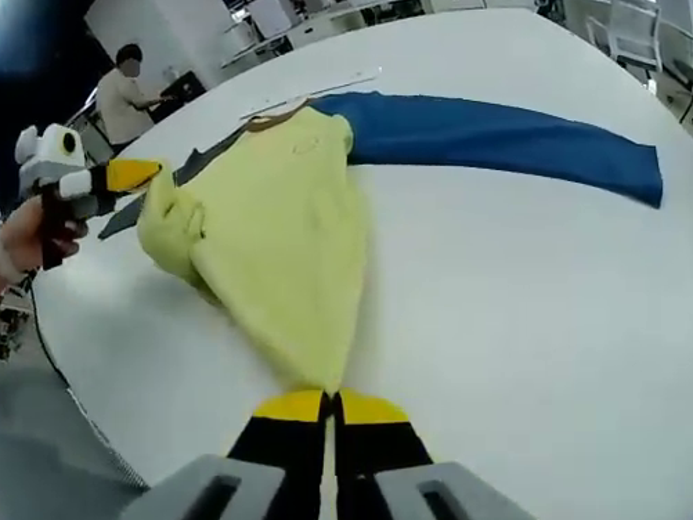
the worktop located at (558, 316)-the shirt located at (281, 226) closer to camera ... The worktop
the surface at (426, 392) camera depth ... 13.2 cm
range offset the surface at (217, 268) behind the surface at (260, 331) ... 4.4 cm
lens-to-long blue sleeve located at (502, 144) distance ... 21.2 cm
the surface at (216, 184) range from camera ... 32.4 cm
